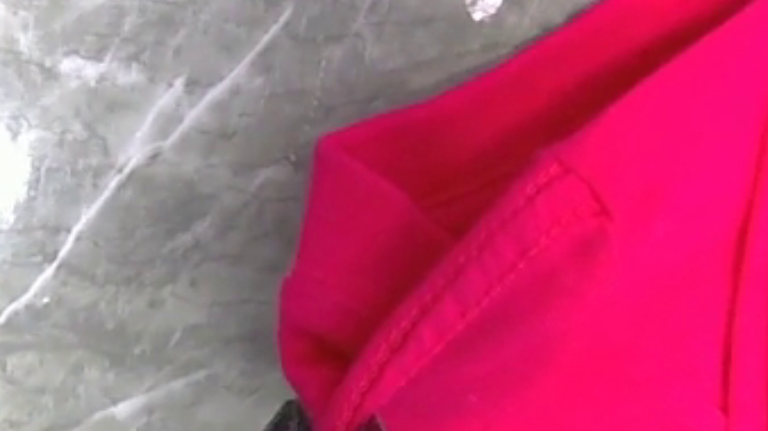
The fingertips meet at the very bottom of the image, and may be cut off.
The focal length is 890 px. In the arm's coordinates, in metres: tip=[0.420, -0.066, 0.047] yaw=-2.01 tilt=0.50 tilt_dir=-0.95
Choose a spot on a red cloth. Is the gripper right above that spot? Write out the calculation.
Red cloth: pixel (707, 302)
Where the gripper would land: (298, 334)
Gap right in the image ~ 0.083 m
Gap up in the image ~ 0.005 m
Image right, in the arm's axes = (cos(yaw), sin(yaw)) = (cos(-2.01), sin(-2.01)) = (-0.425, -0.905)
Image up, in the arm's axes = (-sin(yaw), cos(yaw)) = (0.905, -0.425)
Move = gap right * image right + gap up * image up = 0.083 * (-0.425, -0.905) + 0.005 * (0.905, -0.425) = (-0.031, -0.077) m
New position = tip + move = (0.420, -0.066) + (-0.031, -0.077) = (0.389, -0.143) m
Distance to move = sqrt((-0.031)**2 + (-0.077)**2) = 0.083 m
Lined up (within 0.02 m)? 0.083 >= 0.02, so no
